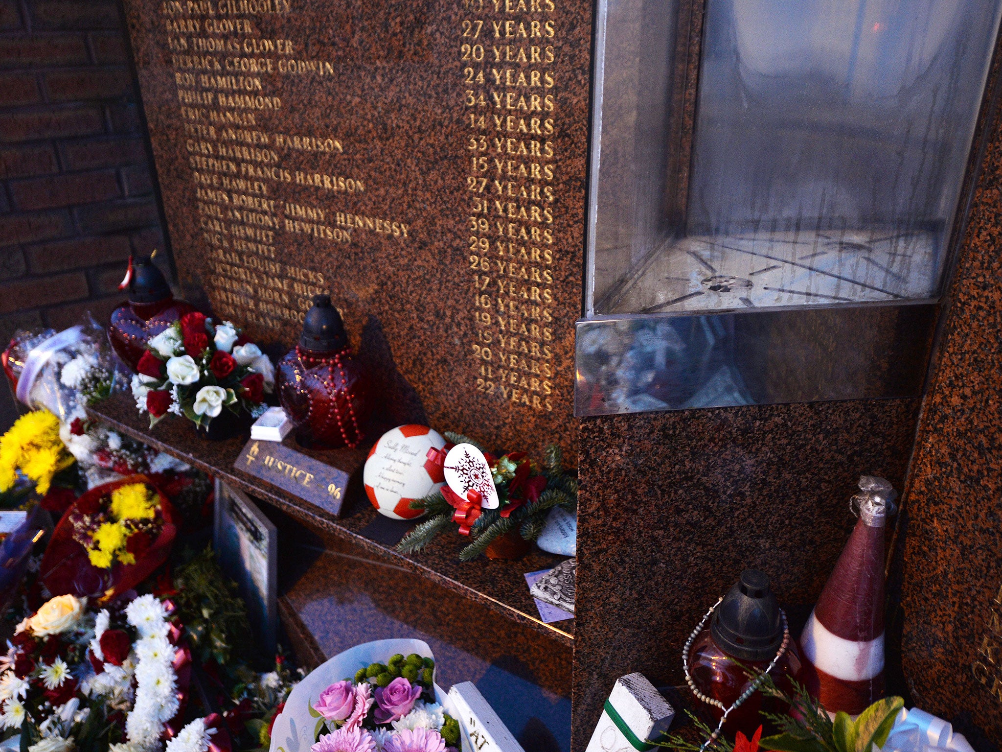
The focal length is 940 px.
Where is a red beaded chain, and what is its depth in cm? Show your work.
Pixel: (335, 390)
Edge pixels: (298, 345), (357, 446)
Size in the image = √((357 − 298)² + (446 − 345)²) = 117 px
True size ≈ 19.0 cm
Depth = focal length × true size ÷ size in the image = 940 × 19.0 ÷ 117 = 152.6 cm
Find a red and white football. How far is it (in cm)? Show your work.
Pixel: (401, 470)
Edge pixels: (385, 514), (417, 425)
Size in the image = √((417 − 385)² + (514 − 425)²) = 95 px
True size ≈ 14.4 cm
Depth = focal length × true size ÷ size in the image = 940 × 14.4 ÷ 95 = 142.5 cm
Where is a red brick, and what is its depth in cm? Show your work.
Pixel: (65, 190)
Edge pixels: (11, 196), (117, 184)
Size in the image = √((117 − 11)² + (196 − 184)²) = 107 px
True size ≈ 22.8 cm
Depth = focal length × true size ÷ size in the image = 940 × 22.8 ÷ 107 = 200.3 cm
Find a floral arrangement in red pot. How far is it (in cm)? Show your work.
Pixel: (201, 372)
Edge pixels: (132, 377), (274, 370)
Size in the image = √((274 − 132)² + (377 − 370)²) = 142 px
True size ≈ 24.9 cm
Depth = focal length × true size ÷ size in the image = 940 × 24.9 ÷ 142 = 164.8 cm
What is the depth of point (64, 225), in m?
2.04
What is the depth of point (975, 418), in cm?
103.1
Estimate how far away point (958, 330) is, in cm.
104.4
